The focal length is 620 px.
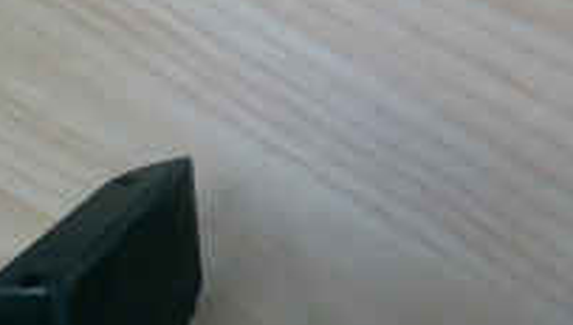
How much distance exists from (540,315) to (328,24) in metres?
0.073

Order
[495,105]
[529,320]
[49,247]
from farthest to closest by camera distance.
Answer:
[495,105] → [529,320] → [49,247]

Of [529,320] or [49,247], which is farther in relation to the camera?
[529,320]

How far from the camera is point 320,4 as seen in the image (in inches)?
5.32

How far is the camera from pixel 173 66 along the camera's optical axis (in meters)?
0.133

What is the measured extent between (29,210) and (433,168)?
0.075m

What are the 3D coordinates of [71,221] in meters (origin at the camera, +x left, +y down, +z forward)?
(0.024, 0.007, 0.076)

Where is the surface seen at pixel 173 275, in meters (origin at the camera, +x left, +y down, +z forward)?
(0.015, 0.015, 0.086)

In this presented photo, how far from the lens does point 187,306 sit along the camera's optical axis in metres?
0.100

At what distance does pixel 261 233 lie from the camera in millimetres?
112

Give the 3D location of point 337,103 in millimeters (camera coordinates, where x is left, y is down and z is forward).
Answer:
(-10, -12, 122)

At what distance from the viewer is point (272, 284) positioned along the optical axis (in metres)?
0.107

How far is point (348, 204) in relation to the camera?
11.1 cm

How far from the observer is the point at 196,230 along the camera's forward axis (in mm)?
93

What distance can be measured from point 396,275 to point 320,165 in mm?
26

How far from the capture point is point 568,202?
10.5cm

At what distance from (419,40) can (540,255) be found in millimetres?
52

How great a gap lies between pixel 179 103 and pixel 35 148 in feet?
0.093

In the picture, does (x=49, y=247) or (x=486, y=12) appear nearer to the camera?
(x=49, y=247)

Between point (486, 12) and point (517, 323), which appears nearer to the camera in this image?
point (517, 323)

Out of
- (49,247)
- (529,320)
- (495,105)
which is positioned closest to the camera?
(49,247)

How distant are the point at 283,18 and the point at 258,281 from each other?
58 mm

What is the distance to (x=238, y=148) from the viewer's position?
12.1 centimetres
